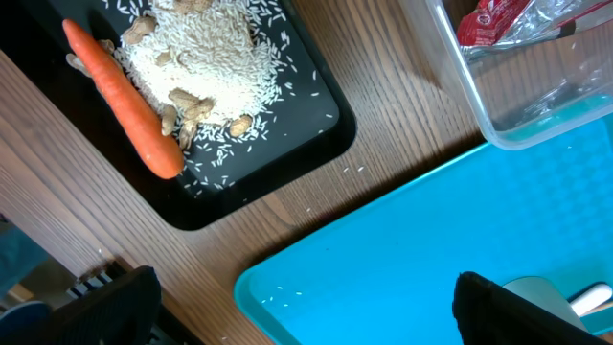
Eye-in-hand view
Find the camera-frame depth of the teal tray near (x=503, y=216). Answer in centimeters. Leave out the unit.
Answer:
31.1
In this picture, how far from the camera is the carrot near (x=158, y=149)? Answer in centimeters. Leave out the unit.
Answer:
25.6
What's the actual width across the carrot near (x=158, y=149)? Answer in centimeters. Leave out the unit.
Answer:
2.3
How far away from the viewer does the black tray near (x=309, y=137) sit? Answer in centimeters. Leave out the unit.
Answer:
27.8
